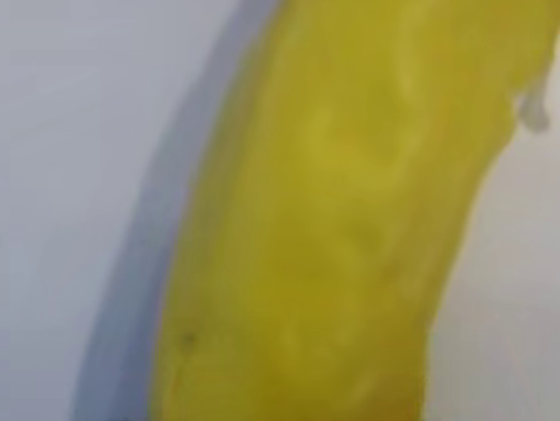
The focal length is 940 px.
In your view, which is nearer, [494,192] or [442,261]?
[442,261]

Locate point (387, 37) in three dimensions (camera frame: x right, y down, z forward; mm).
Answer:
(12, -19, 103)

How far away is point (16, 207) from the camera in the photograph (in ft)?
0.487

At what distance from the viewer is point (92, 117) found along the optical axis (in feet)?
0.490

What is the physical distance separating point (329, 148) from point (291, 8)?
0.019 m

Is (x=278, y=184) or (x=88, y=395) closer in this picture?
(x=278, y=184)

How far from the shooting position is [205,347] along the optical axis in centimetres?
10.2

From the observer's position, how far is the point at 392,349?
10.3 centimetres

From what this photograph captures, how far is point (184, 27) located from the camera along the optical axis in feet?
0.494

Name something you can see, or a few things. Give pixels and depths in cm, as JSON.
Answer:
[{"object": "banana", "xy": [379, 259], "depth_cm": 10.1}]

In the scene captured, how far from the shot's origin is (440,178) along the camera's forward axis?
105mm

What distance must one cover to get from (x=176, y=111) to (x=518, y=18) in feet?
0.199

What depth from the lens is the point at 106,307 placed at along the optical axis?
5.86 inches

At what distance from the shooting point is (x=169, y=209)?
150 mm

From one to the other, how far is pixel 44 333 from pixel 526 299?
0.078 metres

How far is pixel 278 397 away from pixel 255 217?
0.064 feet

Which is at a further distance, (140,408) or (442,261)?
(140,408)

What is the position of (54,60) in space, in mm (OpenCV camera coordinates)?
(-36, -24, 149)
